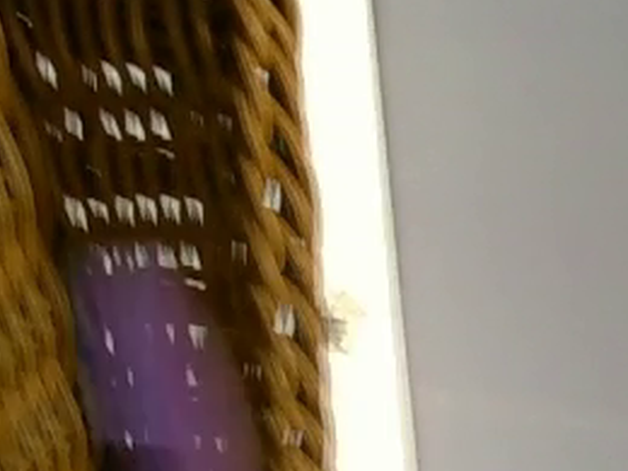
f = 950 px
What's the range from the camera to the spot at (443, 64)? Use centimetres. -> About 35.4 centimetres.
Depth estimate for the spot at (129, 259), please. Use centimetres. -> Looks like 20.1 centimetres.
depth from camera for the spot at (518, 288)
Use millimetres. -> It's roughly 381 millimetres from the lens.
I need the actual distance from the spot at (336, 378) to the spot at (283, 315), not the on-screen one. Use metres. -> Straight line: 0.166 metres.
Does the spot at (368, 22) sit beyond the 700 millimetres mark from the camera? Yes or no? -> no
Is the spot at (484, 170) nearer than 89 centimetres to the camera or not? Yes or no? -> yes
